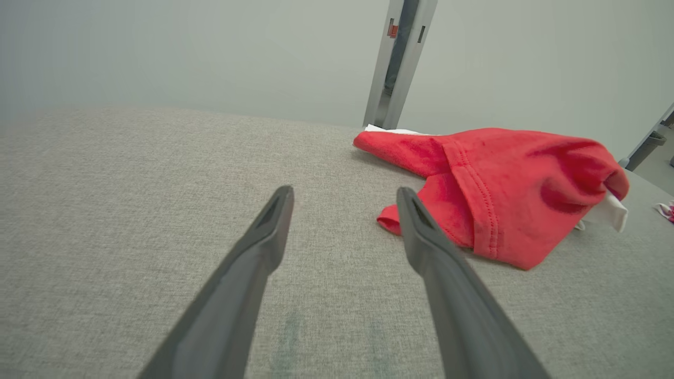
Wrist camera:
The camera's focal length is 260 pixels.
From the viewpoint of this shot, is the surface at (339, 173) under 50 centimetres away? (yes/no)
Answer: Yes.
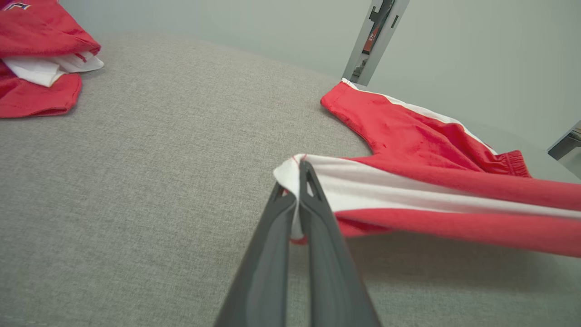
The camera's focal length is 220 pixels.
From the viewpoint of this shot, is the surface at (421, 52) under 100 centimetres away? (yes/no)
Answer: Yes.
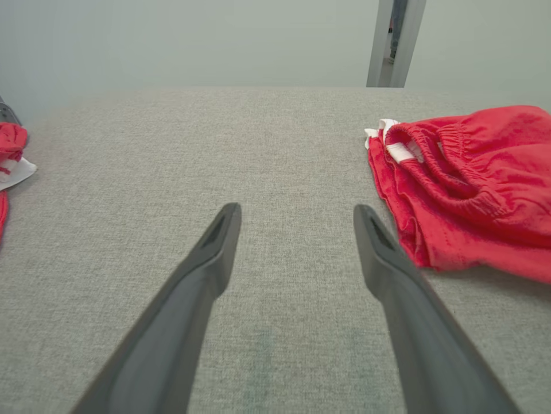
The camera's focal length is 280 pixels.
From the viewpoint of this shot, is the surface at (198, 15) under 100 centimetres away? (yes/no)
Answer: Yes.
